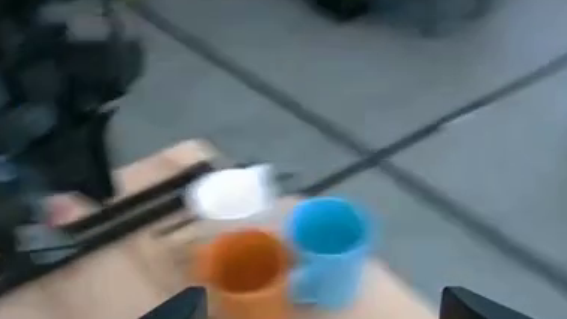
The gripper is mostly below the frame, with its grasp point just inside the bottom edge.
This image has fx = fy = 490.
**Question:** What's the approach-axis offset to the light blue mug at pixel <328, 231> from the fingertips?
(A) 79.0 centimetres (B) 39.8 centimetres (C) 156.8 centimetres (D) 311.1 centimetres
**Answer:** (B) 39.8 centimetres

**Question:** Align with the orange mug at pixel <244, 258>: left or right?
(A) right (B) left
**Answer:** (B) left

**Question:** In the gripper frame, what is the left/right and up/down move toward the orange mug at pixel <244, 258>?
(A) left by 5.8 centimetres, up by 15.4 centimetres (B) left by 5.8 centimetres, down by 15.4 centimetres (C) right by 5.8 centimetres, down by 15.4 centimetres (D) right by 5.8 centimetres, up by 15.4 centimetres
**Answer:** (B) left by 5.8 centimetres, down by 15.4 centimetres

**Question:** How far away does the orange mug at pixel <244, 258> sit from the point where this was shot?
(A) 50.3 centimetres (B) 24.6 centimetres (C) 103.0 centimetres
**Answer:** (A) 50.3 centimetres

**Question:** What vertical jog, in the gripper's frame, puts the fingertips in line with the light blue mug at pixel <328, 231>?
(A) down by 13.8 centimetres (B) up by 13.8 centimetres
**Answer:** (A) down by 13.8 centimetres

